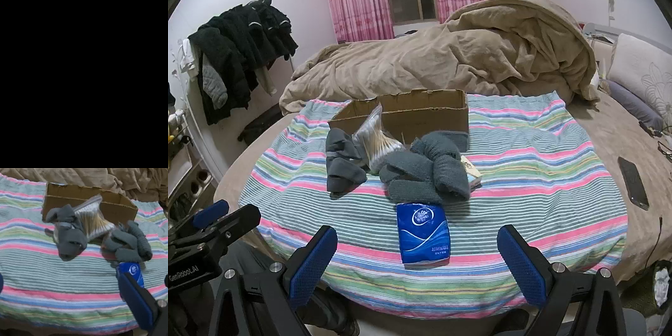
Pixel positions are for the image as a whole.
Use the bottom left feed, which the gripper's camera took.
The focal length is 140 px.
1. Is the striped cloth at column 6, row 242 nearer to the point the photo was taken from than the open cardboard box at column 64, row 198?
yes
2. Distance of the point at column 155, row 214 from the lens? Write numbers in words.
fifty-six centimetres
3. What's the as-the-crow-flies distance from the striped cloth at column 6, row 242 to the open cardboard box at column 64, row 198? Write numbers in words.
sixteen centimetres
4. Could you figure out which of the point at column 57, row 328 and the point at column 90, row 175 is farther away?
the point at column 90, row 175
